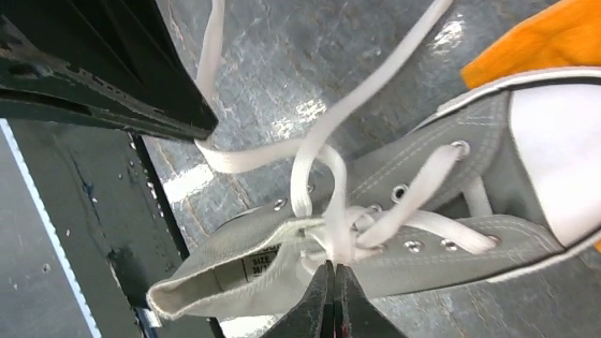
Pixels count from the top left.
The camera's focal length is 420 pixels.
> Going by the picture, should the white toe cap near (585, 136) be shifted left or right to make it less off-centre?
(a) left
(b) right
a
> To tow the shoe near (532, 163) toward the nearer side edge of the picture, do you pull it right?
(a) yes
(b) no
a
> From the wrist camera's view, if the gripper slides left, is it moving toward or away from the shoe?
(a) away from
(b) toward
a
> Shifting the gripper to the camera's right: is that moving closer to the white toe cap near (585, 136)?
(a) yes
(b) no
a
